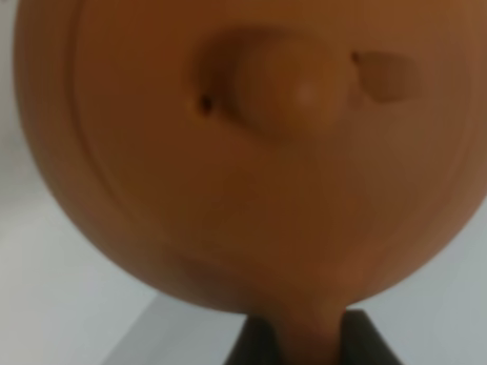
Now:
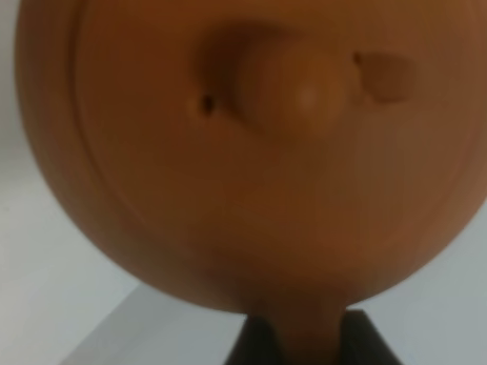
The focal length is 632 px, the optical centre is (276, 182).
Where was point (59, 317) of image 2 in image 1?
[78, 338]
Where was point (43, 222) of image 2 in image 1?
[43, 245]
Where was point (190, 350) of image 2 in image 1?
[212, 359]
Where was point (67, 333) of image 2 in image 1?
[90, 354]
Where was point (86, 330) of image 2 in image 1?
[109, 350]
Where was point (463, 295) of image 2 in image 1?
[476, 276]
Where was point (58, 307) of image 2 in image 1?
[75, 329]
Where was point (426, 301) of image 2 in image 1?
[439, 286]
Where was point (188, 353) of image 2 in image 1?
[211, 363]
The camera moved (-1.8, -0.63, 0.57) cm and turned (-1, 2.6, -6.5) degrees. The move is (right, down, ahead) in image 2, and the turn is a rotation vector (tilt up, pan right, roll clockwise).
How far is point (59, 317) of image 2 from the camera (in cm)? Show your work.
In image 1: (78, 338)
Lens distortion: small
Without the rotation = (78, 338) rotated by (1, -2.6, 6.5) degrees = (31, 303)
Shift in x = 31 − 59 = -28 px
Pixels from centre = 31 − 276 = -245 px
Depth = (focal length × move right − pixels from centre × move ahead) ÷ shift = (632 × (-1.8) − (-245) × 0.57) ÷ (-28) = (-1137.6 − (-139.65)) ÷ (-28) = -997.95 ÷ (-28) = 35.6 cm
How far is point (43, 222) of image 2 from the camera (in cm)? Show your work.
In image 1: (43, 245)
Lens distortion: small
Without the rotation = (43, 245) rotated by (1, -2.6, 6.5) degrees = (5, 206)
Shift in x = 5 − 43 = -38 px
Pixels from centre = 5 − 276 = -271 px
Depth = (focal length × move right − pixels from centre × move ahead) ÷ shift = (632 × (-1.8) − (-271) × 0.57) ÷ (-38) = (-1137.6 − (-154.47)) ÷ (-38) = -983.13 ÷ (-38) = 25.9 cm
